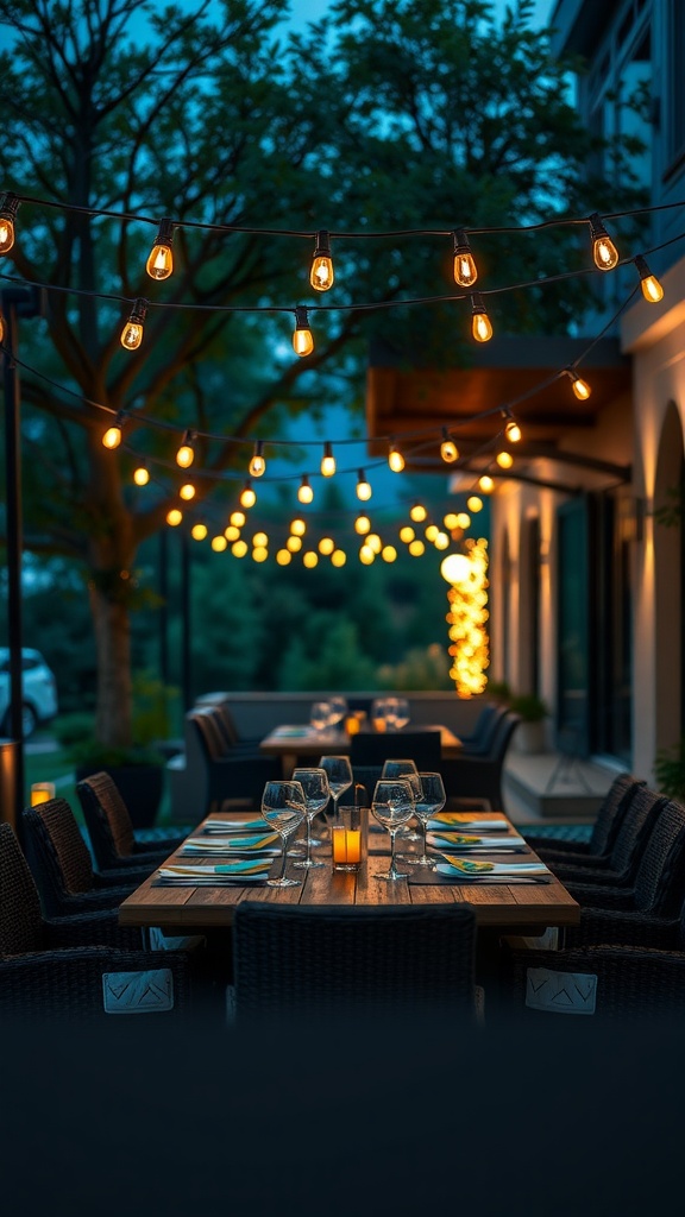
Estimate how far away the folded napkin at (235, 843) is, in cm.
413.3
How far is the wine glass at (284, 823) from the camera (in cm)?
366.6
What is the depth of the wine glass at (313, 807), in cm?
382.2
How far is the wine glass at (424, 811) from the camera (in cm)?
384.6
